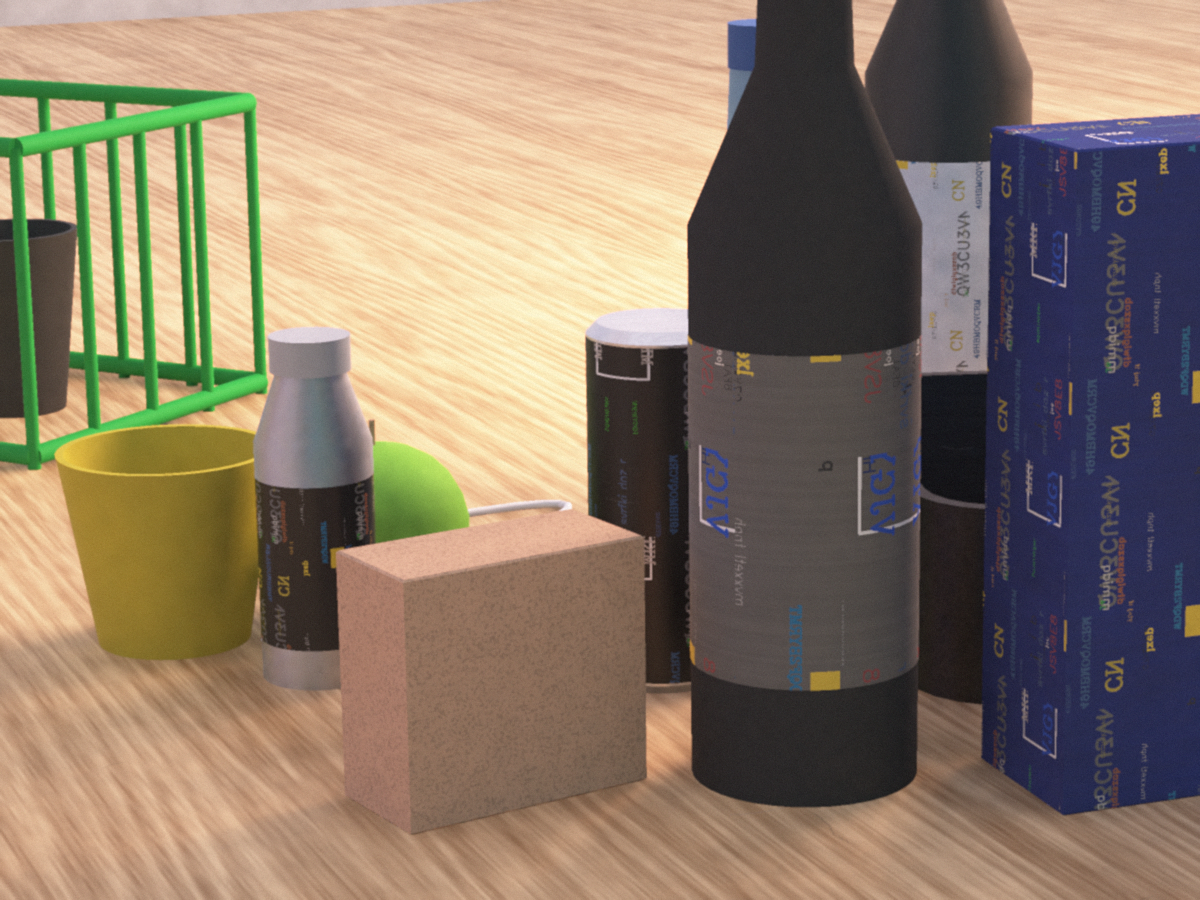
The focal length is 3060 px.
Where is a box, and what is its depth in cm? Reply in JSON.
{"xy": [492, 668], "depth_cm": 98.2}
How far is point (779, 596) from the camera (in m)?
0.981
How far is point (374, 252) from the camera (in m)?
2.033
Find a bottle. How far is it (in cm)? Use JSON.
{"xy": [308, 502], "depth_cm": 110.7}
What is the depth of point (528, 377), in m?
1.645
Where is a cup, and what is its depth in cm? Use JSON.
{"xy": [165, 537], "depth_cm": 114.3}
